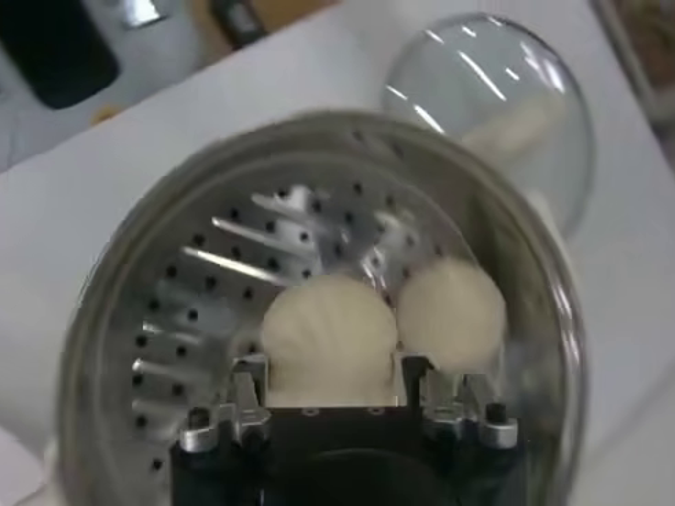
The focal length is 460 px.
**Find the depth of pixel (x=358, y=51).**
around 494 millimetres

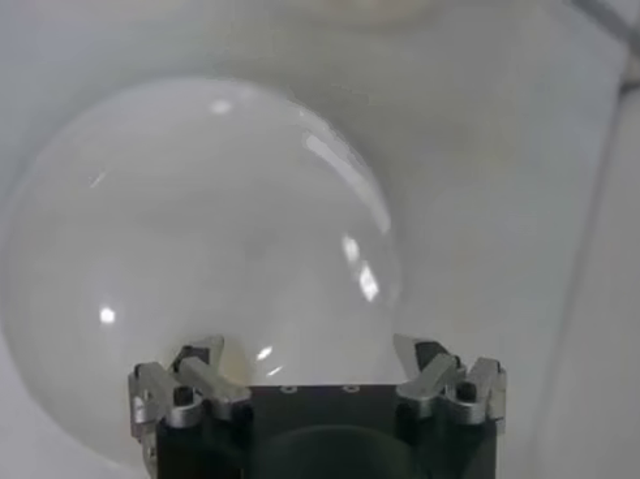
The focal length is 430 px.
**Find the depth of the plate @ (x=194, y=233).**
around 340 millimetres

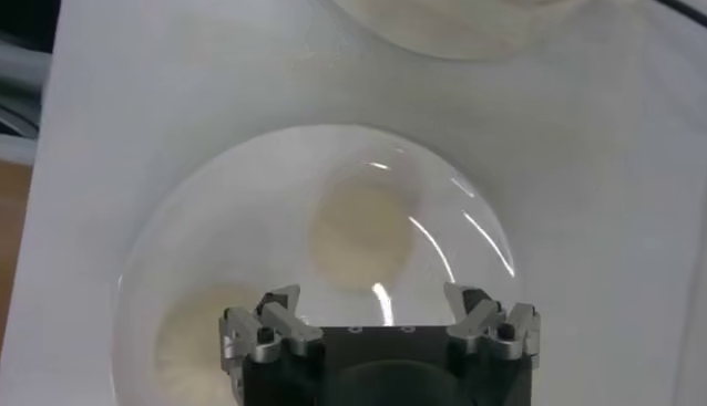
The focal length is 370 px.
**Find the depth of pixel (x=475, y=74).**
around 298 millimetres

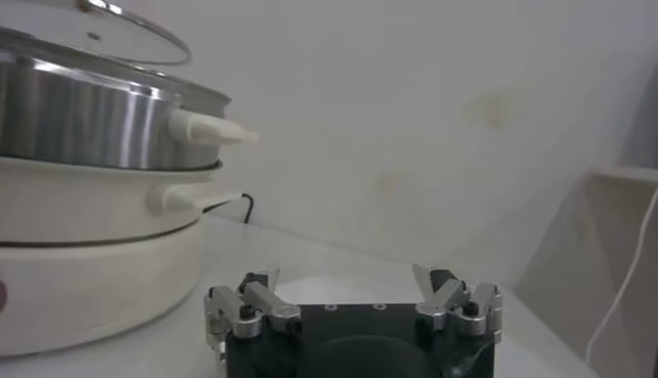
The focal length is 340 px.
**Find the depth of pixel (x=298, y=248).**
around 568 millimetres

